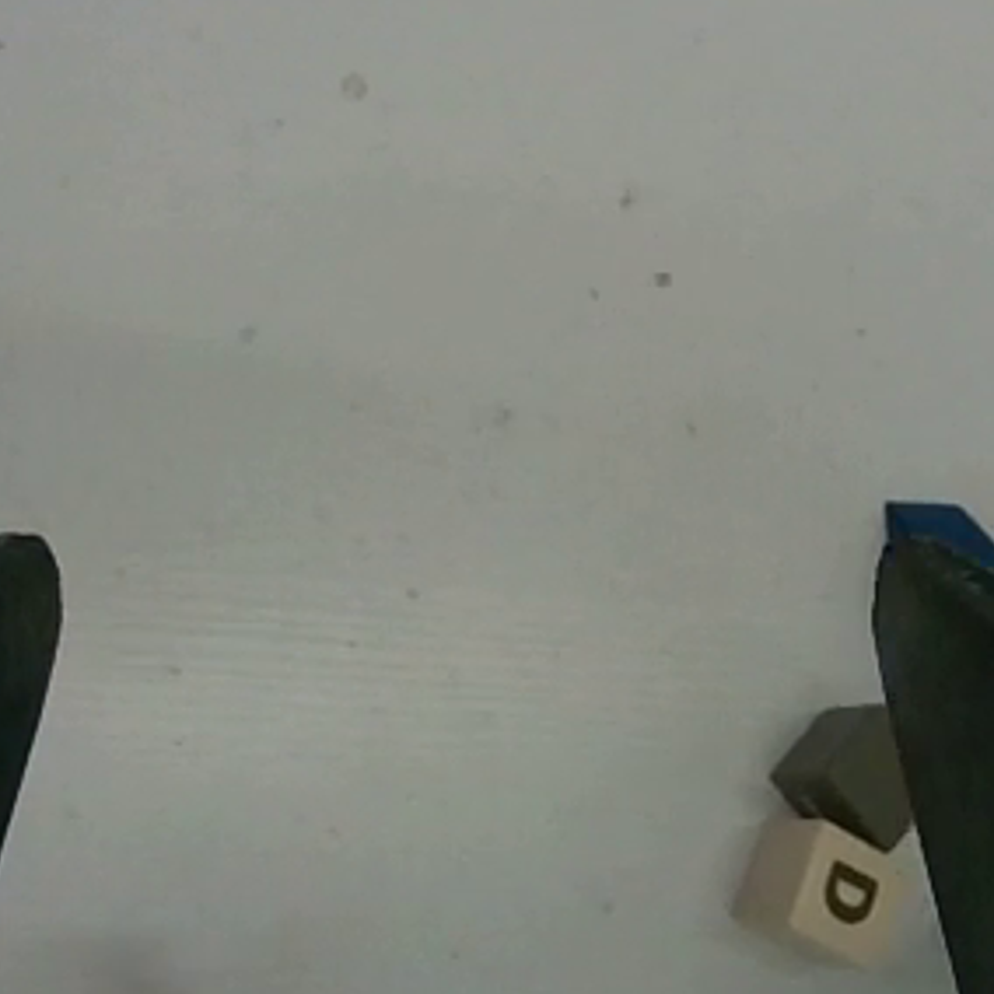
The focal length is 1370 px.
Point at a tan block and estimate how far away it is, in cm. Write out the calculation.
Pixel: (820, 890)
Edges: (749, 860), (895, 918)
Span in the image = sqrt((895 - 749)^2 + (918 - 860)^2) = 157 px
Actual span ≈ 4.2 cm
Depth = focal length * actual span / span in the image = 1370 * 4.2 / 157 = 36.6 cm
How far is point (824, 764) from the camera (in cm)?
37.3
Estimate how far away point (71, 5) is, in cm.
37.9
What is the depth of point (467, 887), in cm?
36.7
